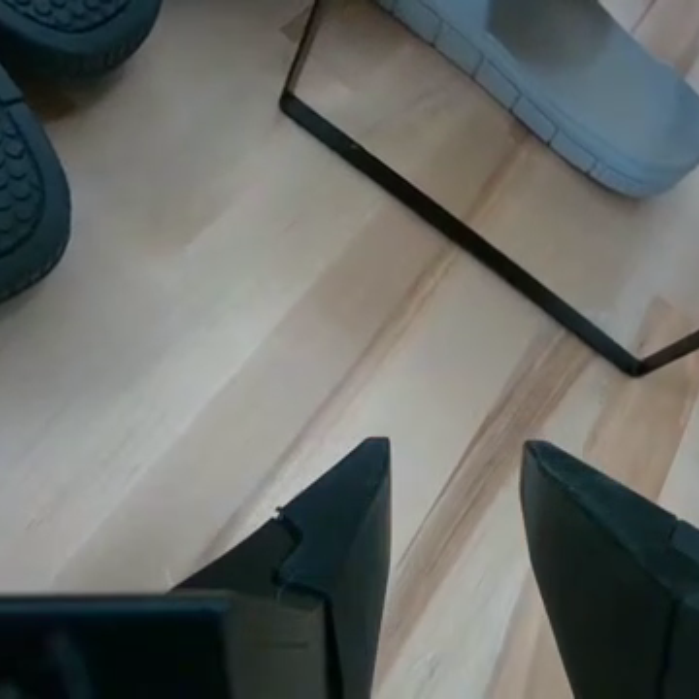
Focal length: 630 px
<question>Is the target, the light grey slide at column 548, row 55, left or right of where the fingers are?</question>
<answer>right</answer>
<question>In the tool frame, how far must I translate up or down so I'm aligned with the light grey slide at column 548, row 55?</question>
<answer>up 0.088 metres</answer>
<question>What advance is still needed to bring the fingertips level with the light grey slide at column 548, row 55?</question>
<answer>0.228 metres</answer>
